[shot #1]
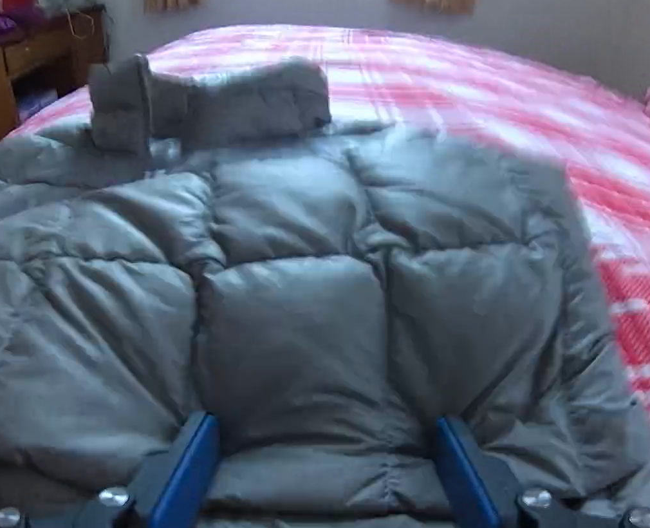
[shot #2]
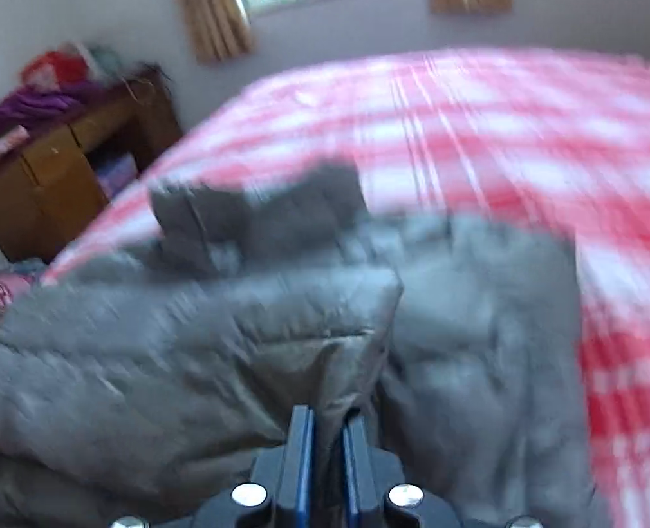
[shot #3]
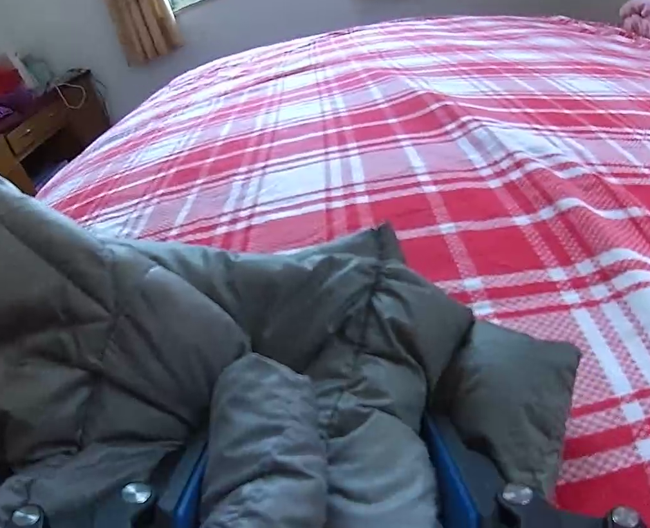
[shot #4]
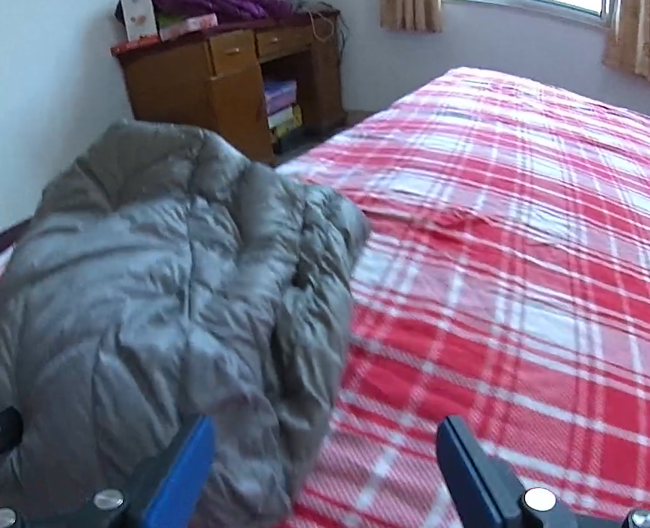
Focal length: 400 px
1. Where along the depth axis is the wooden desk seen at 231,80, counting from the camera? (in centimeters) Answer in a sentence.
The distance from the camera to the wooden desk seen at 231,80 is 152.5 cm.
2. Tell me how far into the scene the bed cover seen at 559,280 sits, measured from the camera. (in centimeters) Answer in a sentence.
Along the camera's viewing axis, the bed cover seen at 559,280 is 30.6 cm out.
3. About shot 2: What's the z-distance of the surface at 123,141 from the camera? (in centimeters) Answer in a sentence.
Relative to the camera, the surface at 123,141 sits at a depth of 181.6 cm.
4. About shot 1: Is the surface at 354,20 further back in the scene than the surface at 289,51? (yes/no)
Yes.
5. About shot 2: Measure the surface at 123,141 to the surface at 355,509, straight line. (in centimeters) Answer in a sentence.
A straight line from the surface at 123,141 to the surface at 355,509 would be 216.7 cm long.
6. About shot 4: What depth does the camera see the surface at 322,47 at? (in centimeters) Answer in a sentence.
Measured from the camera, the surface at 322,47 is 196.4 cm away.
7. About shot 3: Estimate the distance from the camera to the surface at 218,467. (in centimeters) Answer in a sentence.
The surface at 218,467 appears at a camera distance of 7.5 cm.
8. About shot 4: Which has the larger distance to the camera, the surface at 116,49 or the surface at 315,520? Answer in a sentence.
Ranking the surface at 116,49 and the surface at 315,520 by depth, the farther comes out as the surface at 116,49.
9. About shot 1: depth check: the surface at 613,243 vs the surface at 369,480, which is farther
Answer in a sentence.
In terms of distance to the camera, between the surface at 613,243 and the surface at 369,480 the larger belongs to the surface at 613,243.
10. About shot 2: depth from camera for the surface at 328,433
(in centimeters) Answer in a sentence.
The camera depth at the surface at 328,433 is 10.1 cm.
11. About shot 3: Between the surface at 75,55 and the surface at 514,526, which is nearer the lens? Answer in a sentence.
Of the surface at 514,526 and the surface at 75,55, the lower depth value goes to the surface at 514,526.
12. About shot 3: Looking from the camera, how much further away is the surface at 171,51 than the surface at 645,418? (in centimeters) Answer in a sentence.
The depth of the surface at 171,51 exceeds that of the surface at 645,418 by 156.8 cm.
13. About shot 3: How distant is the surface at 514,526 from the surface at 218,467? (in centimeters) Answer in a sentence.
The real-world distance between the surface at 218,467 and the surface at 514,526 is approximately 6.4 cm.
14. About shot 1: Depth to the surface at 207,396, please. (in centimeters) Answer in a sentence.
The depth of the surface at 207,396 is 11.3 cm.
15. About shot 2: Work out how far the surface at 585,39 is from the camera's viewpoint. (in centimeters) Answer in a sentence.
In camera coordinates, the surface at 585,39 has a depth of 139.5 cm.
